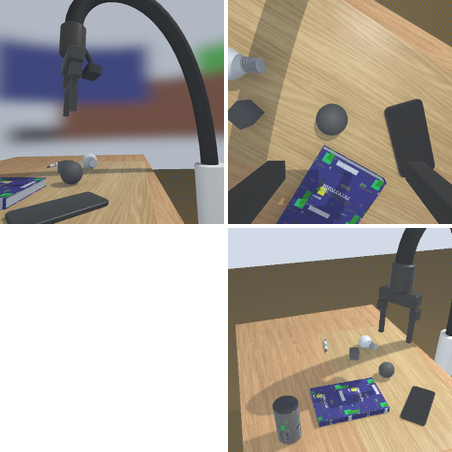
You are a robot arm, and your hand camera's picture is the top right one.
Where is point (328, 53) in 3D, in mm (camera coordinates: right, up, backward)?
(-21, 109, -262)

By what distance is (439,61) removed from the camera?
0.858ft

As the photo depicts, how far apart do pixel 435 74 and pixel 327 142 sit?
252mm

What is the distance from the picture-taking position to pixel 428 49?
258 millimetres

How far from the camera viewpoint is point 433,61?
0.261 metres

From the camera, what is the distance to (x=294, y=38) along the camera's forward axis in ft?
0.850

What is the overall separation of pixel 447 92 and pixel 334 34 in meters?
0.246

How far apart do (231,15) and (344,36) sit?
200 mm

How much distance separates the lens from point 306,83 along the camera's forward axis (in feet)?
0.888

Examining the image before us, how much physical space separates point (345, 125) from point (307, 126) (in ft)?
0.281

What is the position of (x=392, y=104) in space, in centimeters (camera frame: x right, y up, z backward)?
(10.5, 1.3, -27.4)

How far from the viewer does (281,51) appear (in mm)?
263

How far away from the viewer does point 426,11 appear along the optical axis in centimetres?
102.0

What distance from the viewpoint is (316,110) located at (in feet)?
0.912

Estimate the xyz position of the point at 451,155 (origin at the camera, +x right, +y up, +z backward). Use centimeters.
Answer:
(24.0, -9.4, -28.8)

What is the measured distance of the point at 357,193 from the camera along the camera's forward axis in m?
0.282
